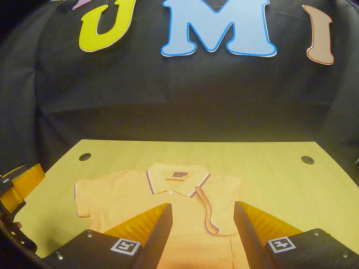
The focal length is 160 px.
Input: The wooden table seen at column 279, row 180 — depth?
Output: It's 0.345 metres away.
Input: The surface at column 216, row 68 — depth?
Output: It's 0.423 metres away.
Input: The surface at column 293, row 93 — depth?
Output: It's 0.412 metres away.
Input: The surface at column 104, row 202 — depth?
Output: It's 0.322 metres away.
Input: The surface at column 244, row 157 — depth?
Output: It's 0.465 metres away.
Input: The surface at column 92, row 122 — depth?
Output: It's 0.597 metres away.
